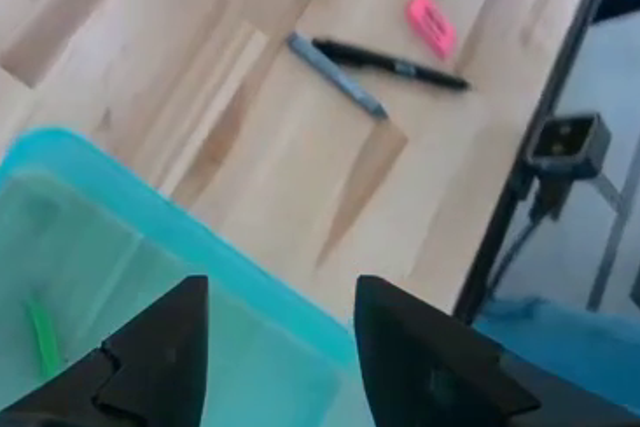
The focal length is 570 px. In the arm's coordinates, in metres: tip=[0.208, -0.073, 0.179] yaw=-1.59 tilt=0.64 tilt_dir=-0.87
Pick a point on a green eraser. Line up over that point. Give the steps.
Green eraser: pixel (42, 335)
Where the gripper would land: (68, 263)
Offset right in the image ≈ -0.012 m
Offset up in the image ≈ -0.034 m
Image right, in the arm's axes = (cos(yaw), sin(yaw)) = (cos(-1.59), sin(-1.59)) = (-0.019, -1.000)
Image up, in the arm's axes = (-sin(yaw), cos(yaw)) = (1.000, -0.019)
Move = offset right * image right + offset up * image up = -0.012 * (-0.019, -1.000) + (-0.034) * (1.000, -0.019) = (-0.034, 0.013) m
Goal = tip + move = (0.208, -0.073) + (-0.034, 0.013) = (0.174, -0.060) m
Length of the move = sqrt((-0.034)^2 + 0.013^2) = 0.036 m
Lined up before moving (within 0.02 m)? 0.036 >= 0.02, so no
